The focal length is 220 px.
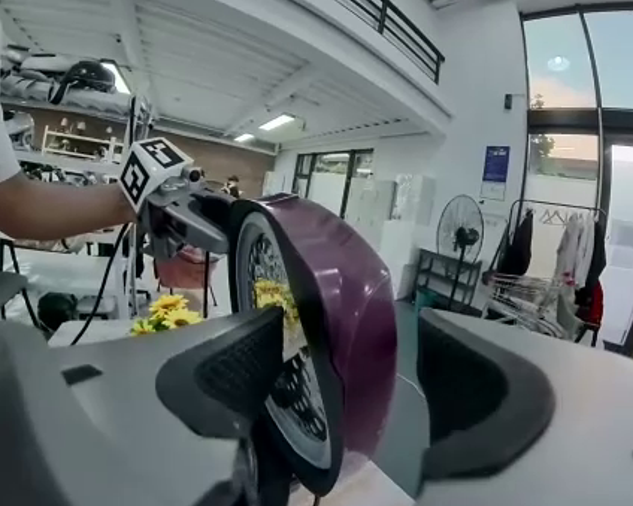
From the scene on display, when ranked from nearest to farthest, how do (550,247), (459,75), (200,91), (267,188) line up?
(550,247) → (459,75) → (200,91) → (267,188)

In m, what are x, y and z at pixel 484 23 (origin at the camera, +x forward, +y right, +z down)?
(1.628, 2.373, -3.205)

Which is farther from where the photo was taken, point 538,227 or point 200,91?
point 200,91

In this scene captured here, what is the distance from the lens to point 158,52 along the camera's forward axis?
1.87 m

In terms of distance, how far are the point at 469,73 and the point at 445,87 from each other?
0.41m

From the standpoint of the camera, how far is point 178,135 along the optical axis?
495.7cm

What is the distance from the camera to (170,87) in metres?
2.97

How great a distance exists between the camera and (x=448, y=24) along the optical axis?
2.06 m

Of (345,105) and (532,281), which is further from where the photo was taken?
(345,105)

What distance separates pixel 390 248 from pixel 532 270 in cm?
178.2

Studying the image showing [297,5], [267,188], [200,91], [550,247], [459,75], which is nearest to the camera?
[297,5]

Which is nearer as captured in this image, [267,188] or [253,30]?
[253,30]

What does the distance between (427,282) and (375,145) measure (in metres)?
2.51

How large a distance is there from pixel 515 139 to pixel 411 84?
4.692ft

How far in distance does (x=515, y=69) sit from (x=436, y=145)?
151.7 cm

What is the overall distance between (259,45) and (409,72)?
1622 mm

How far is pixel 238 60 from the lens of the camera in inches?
80.10

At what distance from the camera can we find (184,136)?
5038 millimetres

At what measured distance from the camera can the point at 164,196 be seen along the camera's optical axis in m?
0.26

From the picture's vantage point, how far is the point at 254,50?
1783 mm

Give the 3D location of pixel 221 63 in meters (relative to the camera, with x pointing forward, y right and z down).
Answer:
(2.134, -1.282, -2.268)

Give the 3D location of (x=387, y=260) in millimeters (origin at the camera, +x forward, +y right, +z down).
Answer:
(2990, 950, 120)

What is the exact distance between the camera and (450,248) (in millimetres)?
2663
